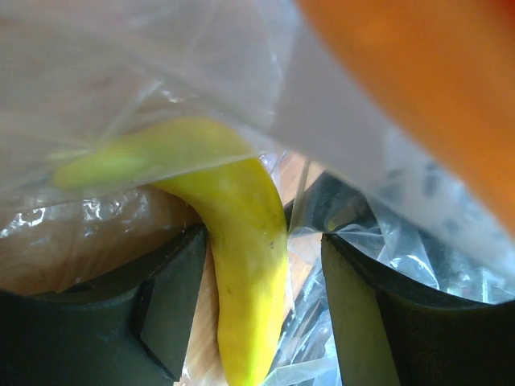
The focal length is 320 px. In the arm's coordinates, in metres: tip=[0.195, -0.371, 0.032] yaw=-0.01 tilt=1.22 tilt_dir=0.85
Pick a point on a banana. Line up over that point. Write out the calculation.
Banana: at (235, 197)
Where the gripper would land: (260, 234)
Offset right in the picture ≈ -0.021 m
Offset up in the picture ≈ 0.019 m
Picture right, in the arm's axes = (cos(yaw), sin(yaw)) = (cos(-0.01), sin(-0.01)) = (1.000, -0.010)
Picture up, in the arm's axes = (-sin(yaw), cos(yaw)) = (0.010, 1.000)
Move = offset right × picture right + offset up × picture up = -0.021 × (1.000, -0.010) + 0.019 × (0.010, 1.000) = (-0.021, 0.019) m
New position = tip + move = (0.195, -0.371) + (-0.021, 0.019) = (0.174, -0.352) m
Length of the move = √((-0.021)² + 0.019²) = 0.028 m
Already lined up (within 0.02 m)? 0.028 ≥ 0.02, so no
